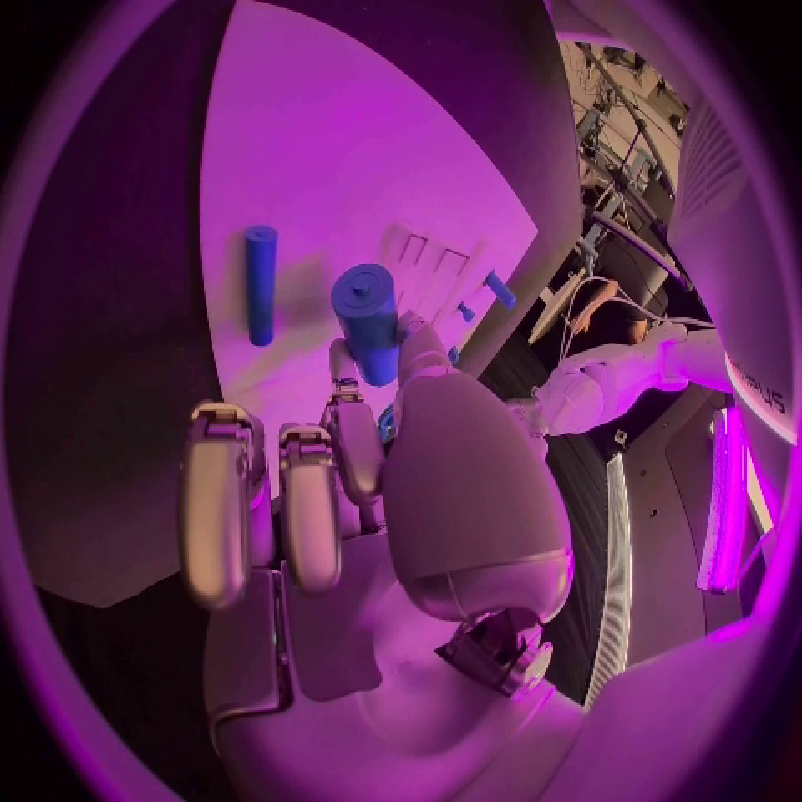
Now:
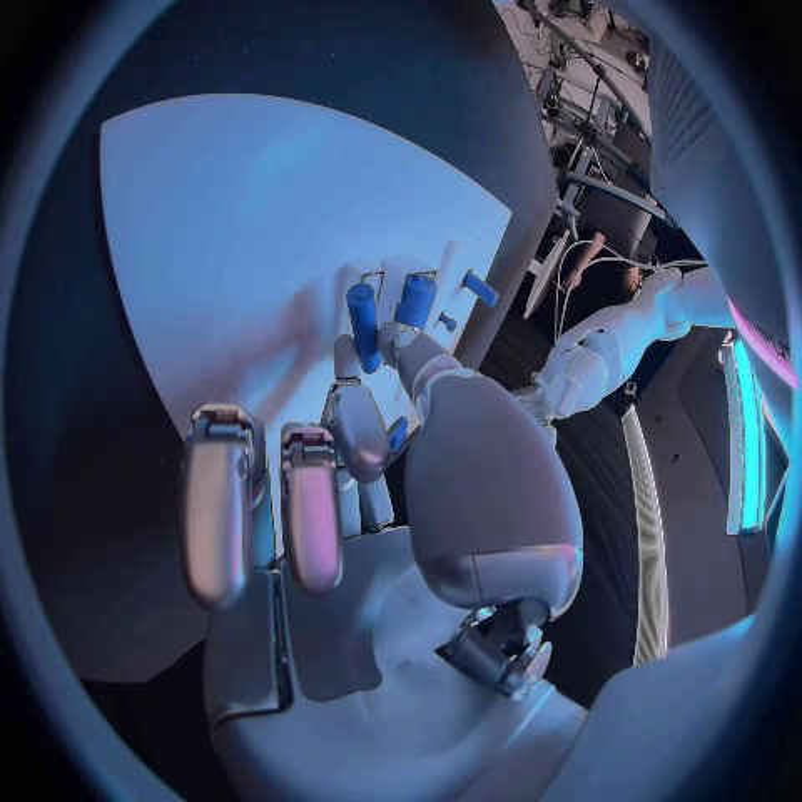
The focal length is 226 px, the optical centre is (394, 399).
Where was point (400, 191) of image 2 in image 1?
[451, 175]
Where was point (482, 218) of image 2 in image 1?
[510, 226]
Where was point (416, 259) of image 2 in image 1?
[454, 240]
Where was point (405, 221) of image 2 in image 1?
[449, 203]
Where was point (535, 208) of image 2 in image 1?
[558, 234]
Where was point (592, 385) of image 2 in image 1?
[587, 410]
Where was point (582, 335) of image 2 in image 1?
[584, 362]
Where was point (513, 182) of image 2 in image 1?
[544, 203]
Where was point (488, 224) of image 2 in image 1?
[515, 235]
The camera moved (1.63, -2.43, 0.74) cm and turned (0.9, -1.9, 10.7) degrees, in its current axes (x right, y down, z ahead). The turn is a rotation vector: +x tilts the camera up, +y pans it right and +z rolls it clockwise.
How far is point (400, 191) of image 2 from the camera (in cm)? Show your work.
Match in image 1: (451, 175)
Lens distortion: too large to triangulate
Depth by eye ≈ 11.7 cm
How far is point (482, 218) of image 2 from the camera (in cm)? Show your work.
Match in image 1: (510, 226)
Lens distortion: too large to triangulate
Depth by eye ≈ 20.6 cm
